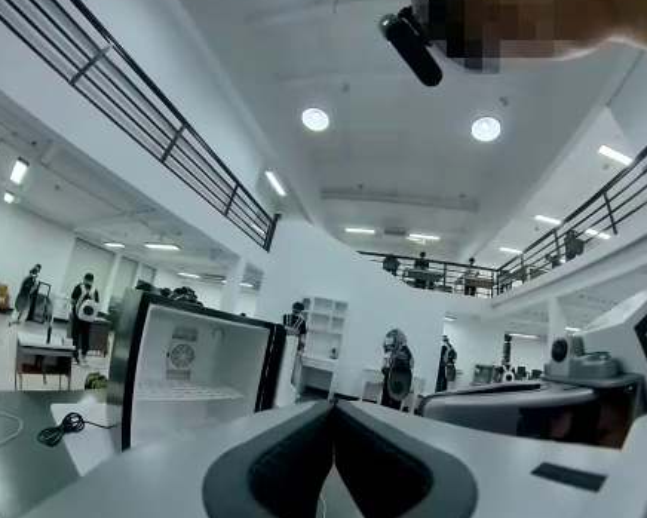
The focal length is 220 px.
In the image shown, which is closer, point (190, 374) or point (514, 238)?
point (190, 374)

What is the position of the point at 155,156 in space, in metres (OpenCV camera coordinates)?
(-2.145, -1.371, 2.429)

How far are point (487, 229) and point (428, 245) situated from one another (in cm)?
177.7

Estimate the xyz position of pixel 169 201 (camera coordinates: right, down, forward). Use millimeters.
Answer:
(-2039, -819, 2674)

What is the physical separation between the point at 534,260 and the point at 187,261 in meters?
7.734

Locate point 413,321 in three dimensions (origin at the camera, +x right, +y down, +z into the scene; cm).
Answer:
(171.1, 116.2, 394.7)

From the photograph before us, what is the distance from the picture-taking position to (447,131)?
12.051ft

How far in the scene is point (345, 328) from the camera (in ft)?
13.058

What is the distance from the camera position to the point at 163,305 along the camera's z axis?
45.5 cm

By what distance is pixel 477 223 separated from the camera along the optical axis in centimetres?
547.6

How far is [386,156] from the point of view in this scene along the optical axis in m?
4.656

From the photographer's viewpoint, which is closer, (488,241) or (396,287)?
(396,287)

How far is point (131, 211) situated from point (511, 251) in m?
8.887

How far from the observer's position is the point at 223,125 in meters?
3.509

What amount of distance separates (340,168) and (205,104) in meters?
3.186

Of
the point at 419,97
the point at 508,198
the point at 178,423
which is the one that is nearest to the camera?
the point at 178,423

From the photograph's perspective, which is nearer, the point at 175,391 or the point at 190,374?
the point at 175,391

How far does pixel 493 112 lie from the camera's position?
299.2cm

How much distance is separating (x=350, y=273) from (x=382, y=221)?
2853 millimetres

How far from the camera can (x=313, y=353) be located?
387.4 cm

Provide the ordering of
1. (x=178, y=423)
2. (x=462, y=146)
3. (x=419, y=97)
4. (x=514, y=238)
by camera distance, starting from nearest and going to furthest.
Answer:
(x=178, y=423) < (x=419, y=97) < (x=462, y=146) < (x=514, y=238)

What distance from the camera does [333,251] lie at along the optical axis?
4.701 meters

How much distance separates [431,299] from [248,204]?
4.140 m
